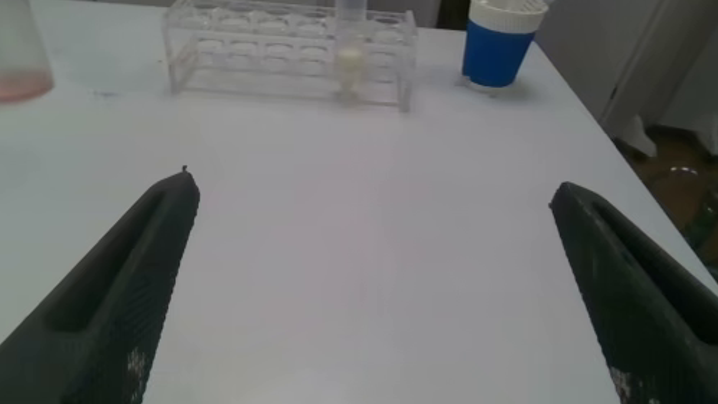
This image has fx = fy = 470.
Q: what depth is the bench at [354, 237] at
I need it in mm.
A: ~328 mm
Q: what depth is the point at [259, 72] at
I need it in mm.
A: ~495 mm
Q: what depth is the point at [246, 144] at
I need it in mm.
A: ~404 mm
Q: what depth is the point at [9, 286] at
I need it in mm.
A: ~266 mm
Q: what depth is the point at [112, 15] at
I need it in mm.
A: ~601 mm
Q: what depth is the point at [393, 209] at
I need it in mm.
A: ~355 mm
